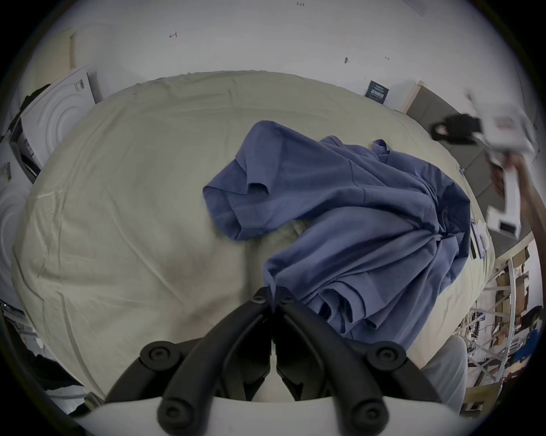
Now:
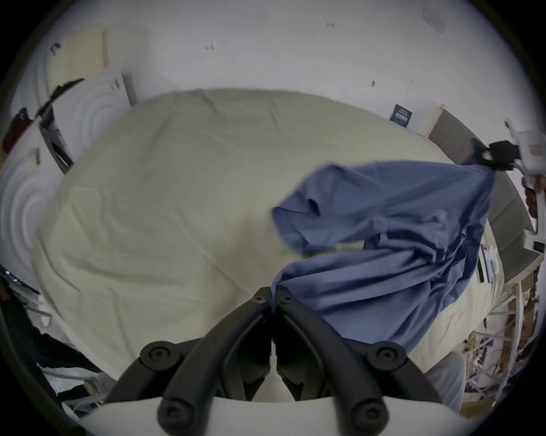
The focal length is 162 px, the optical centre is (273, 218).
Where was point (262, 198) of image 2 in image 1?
[201, 174]
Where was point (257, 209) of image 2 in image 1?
[193, 187]
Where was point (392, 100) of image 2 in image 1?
[367, 77]
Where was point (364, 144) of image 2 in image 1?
[334, 114]
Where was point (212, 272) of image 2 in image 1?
[140, 269]
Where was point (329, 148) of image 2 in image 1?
[291, 116]
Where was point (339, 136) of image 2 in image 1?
[305, 106]
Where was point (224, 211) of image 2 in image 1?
[157, 195]
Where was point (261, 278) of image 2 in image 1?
[194, 274]
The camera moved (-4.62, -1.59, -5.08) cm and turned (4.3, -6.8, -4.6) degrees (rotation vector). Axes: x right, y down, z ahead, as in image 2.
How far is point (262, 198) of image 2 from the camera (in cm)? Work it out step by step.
Same point in image 1: (201, 174)
Lens distortion: too large to triangulate
Depth by eye ~ 24.9 cm
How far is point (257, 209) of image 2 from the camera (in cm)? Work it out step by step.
Same point in image 1: (193, 187)
Lens distortion: too large to triangulate
Depth by eye ~ 23.7 cm
